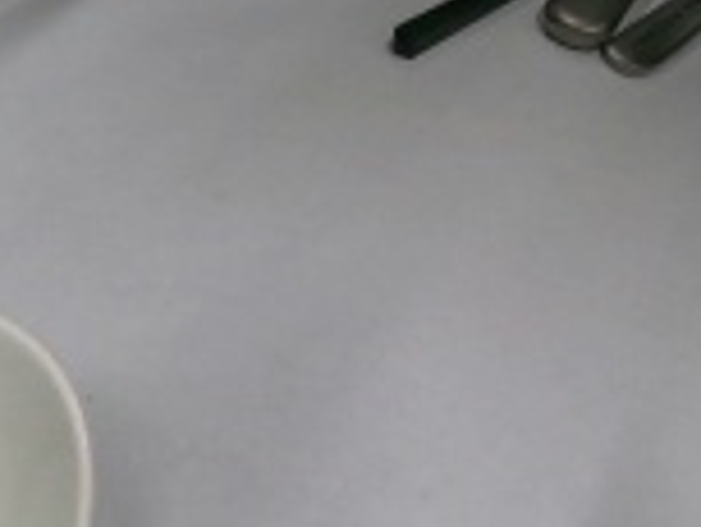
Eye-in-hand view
1. Tell me how far it is between the point at (258, 465) and the point at (327, 226). Measure in metres. Just the number.
0.055
2. Along the viewing direction, how far away is the point at (405, 368)? Measure in metres. Just the number.
0.170
3. Work out how far the point at (258, 465) is from the camera's viewpoint. Measure in metres. Just the number.
0.155
4. Report the depth value at the point at (597, 263). Measure in metres. Just the number.
0.193
5. Which one is less deep in the scene, the point at (451, 341) or the point at (295, 148)?
point at (451, 341)
6. In terms of depth, which comes first from the camera: the point at (575, 121) or the point at (327, 226)?
point at (327, 226)
7. In the actual world, the point at (597, 263) is how far from the point at (575, 121)? Measure in metres. Just the number.
0.043
8. What's the as-the-crow-flies distance from the point at (295, 148) to the point at (451, 341)? Measure in metres. Just the number.
0.056
